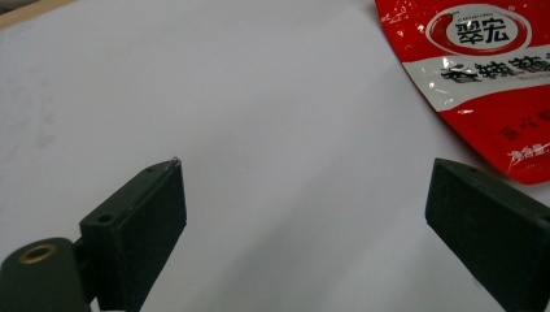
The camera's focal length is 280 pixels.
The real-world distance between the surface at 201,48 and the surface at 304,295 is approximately 22 centimeters.
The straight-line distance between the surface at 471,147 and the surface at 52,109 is 30 centimeters.
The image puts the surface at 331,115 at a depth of 20 centimeters.
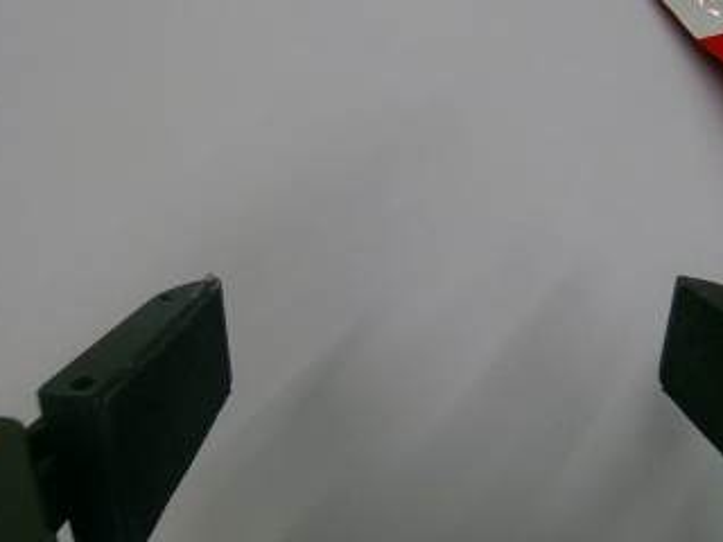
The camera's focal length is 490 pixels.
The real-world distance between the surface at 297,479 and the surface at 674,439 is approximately 9 centimeters.
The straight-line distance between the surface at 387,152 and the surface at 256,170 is 4 centimeters.
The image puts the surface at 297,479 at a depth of 12 centimeters.
